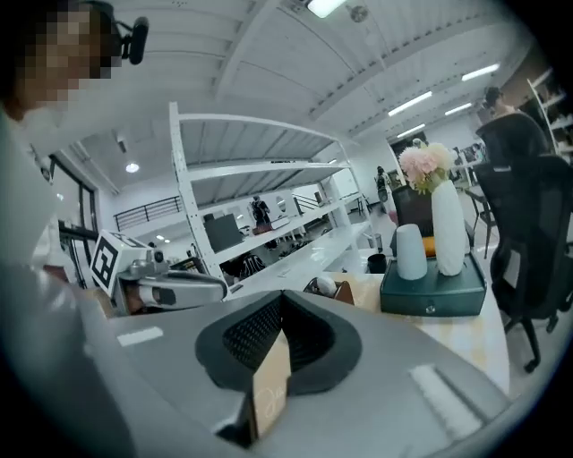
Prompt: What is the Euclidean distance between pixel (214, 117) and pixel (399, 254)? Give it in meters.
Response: around 1.140 meters

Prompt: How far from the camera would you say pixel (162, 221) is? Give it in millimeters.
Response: around 4531 millimeters

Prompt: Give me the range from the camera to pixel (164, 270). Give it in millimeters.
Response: around 158 millimeters

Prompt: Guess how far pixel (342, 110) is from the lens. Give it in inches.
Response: around 93.4 inches

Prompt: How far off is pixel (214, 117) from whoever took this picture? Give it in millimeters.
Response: around 684 millimeters

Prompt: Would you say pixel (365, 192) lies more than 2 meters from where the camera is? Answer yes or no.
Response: yes

